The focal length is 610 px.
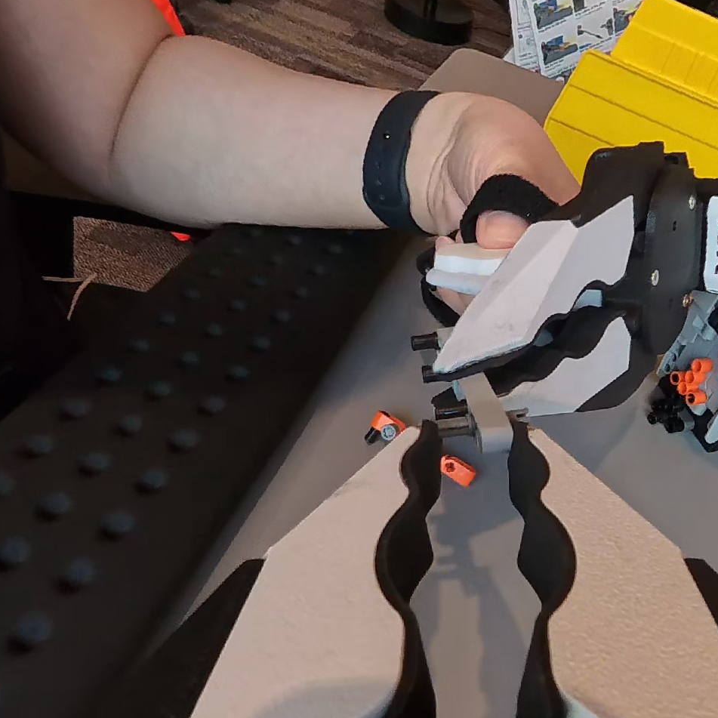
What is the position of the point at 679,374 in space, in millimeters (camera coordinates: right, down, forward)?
(179, 7, 316)

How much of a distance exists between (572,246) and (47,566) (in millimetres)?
202

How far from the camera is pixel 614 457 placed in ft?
1.000

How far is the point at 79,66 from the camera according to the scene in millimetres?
372

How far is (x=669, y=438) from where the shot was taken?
1.046 feet

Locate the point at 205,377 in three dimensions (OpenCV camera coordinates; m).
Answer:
(-0.064, 0.012, 0.295)

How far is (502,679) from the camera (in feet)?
0.700

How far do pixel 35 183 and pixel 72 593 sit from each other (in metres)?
0.405

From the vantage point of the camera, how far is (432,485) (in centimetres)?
12.4

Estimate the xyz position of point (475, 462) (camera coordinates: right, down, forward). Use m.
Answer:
(0.059, 0.052, 0.295)

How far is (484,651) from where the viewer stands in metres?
0.222

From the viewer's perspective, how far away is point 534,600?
240 millimetres

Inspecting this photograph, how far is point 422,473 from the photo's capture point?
0.392 ft

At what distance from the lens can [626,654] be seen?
0.066 meters
